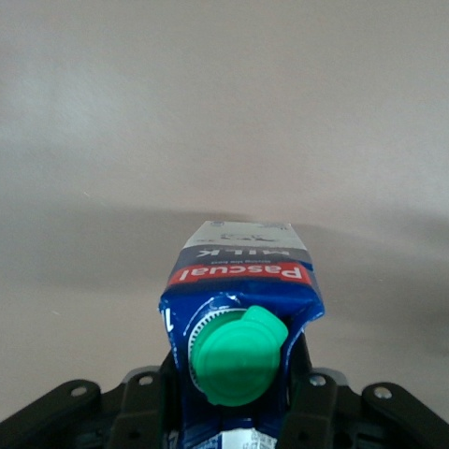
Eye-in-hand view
Would the green cap make it through a 0.066m-wide passage? Answer in JSON.
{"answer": true}
